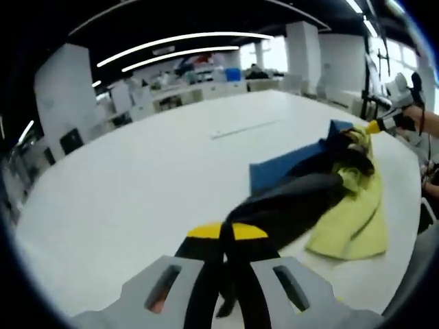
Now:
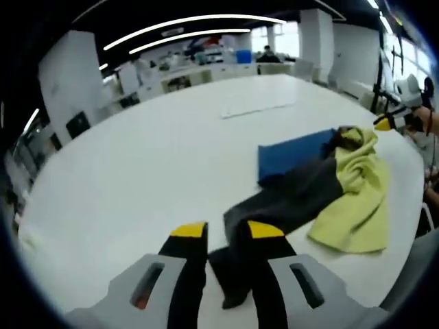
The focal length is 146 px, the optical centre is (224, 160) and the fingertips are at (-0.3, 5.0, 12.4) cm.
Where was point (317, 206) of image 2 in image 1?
[313, 216]
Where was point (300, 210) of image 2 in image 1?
[296, 221]
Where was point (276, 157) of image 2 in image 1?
[267, 173]
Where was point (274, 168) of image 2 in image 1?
[265, 184]
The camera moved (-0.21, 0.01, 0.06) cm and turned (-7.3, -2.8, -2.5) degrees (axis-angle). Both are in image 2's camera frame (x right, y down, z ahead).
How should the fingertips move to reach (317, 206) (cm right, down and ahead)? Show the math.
Match in image 1: (313, 216)
Lens distortion: too large to triangulate
Depth ≈ 17.1 cm
Right of the camera ≈ 13.2 cm
Down from the camera ≈ 6.5 cm
From the fingertips = (right, down, depth) - fingertips = (13.2, 6.5, 17.1) - (-0.3, 5.0, 12.4) = (13.5, 1.5, 4.7) cm
Would the fingertips close on that exact spot? no
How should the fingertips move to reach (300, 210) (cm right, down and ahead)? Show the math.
Match in image 1: (296, 221)
Lens distortion: too large to triangulate
Depth ≈ 17.3 cm
Right of the camera ≈ 10.3 cm
Down from the camera ≈ 6.7 cm
From the fingertips = (right, down, depth) - fingertips = (10.3, 6.7, 17.3) - (-0.3, 5.0, 12.4) = (10.6, 1.7, 4.9) cm
Would the fingertips close on that exact spot? no
